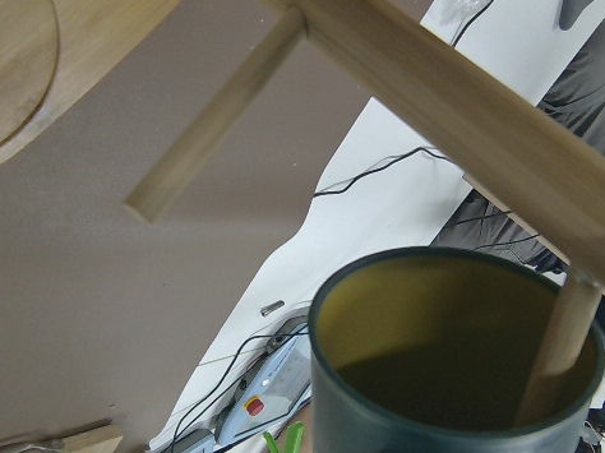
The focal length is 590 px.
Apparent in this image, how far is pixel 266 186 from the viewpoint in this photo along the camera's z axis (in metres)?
0.472

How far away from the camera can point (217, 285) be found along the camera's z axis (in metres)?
0.527

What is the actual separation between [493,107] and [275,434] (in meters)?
1.342

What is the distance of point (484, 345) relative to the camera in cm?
18.4

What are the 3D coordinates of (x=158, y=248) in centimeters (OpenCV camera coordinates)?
(-10.3, 1.6, 43.4)

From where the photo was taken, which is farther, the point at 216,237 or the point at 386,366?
the point at 216,237

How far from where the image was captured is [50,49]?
0.273 m

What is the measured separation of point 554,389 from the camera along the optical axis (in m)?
0.149

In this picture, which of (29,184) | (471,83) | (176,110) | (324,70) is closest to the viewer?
(471,83)

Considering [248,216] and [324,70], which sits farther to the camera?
[248,216]

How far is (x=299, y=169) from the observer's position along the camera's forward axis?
1.595ft

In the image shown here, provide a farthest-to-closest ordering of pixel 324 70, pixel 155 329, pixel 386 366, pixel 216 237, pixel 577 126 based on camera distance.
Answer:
pixel 577 126 → pixel 155 329 → pixel 216 237 → pixel 324 70 → pixel 386 366

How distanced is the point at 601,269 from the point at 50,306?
355 millimetres

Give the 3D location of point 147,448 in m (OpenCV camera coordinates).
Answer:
(-0.168, 0.241, 0.650)

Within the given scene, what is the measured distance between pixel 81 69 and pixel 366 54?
0.173 metres

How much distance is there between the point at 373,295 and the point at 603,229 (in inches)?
2.90

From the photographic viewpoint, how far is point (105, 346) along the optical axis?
0.473 metres

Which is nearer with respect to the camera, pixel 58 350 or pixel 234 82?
pixel 234 82

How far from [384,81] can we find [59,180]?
227 mm

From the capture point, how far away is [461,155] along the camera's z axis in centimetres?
15.6

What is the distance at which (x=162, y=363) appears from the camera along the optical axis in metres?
0.555

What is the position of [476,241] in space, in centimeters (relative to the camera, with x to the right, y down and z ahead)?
(37.6, 3.3, 126.3)

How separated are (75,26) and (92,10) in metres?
0.010
